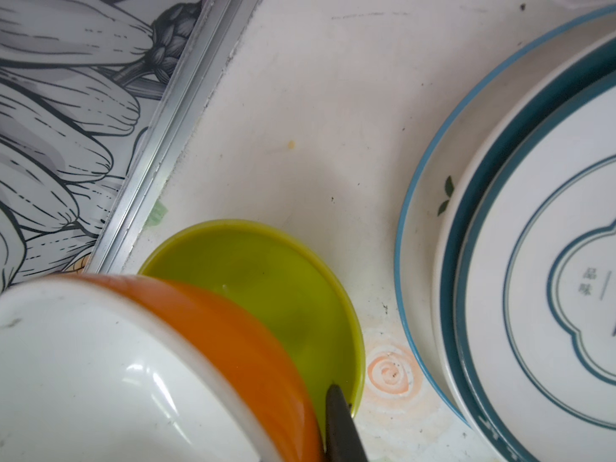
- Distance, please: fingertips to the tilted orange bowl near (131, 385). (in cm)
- The fingertips are 7.5 cm from the tilted orange bowl near (131, 385).
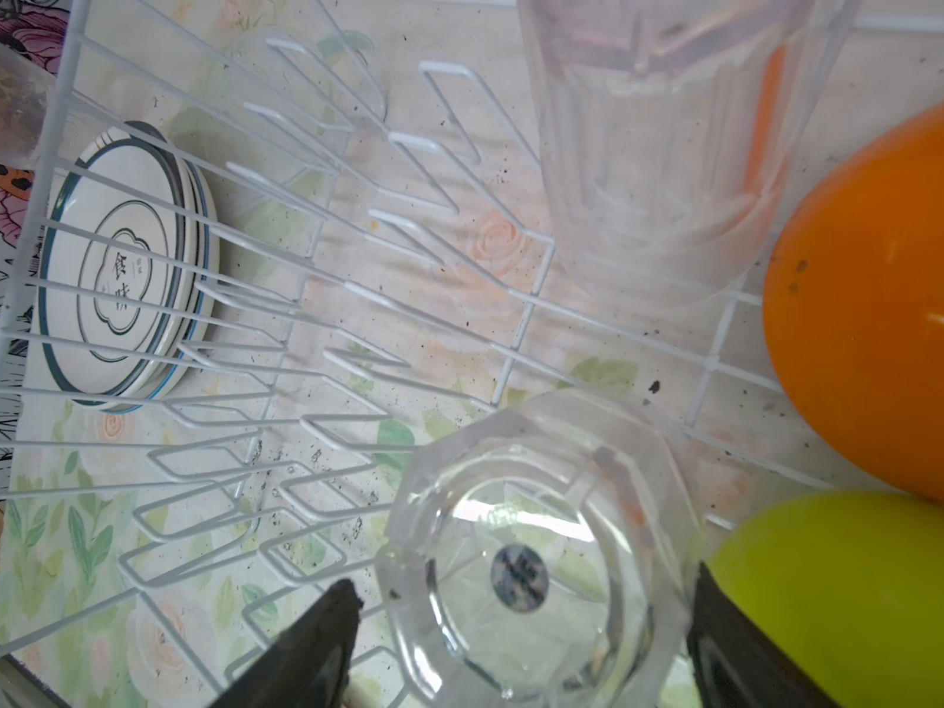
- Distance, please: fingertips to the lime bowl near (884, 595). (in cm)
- The fingertips are 9.1 cm from the lime bowl near (884, 595).
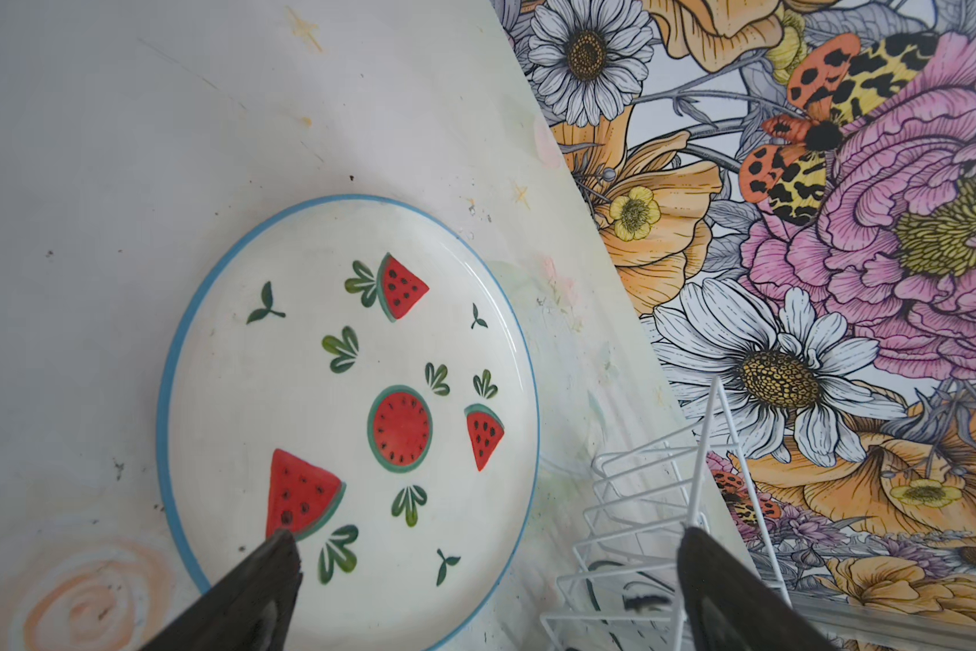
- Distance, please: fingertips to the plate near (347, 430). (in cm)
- The fingertips are 11.0 cm from the plate near (347, 430).
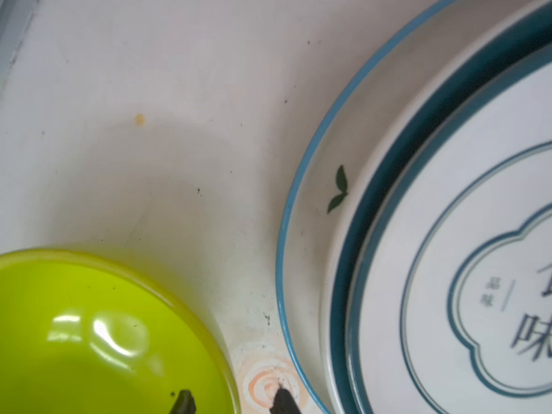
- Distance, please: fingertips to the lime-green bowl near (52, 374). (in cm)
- The fingertips are 10.0 cm from the lime-green bowl near (52, 374).
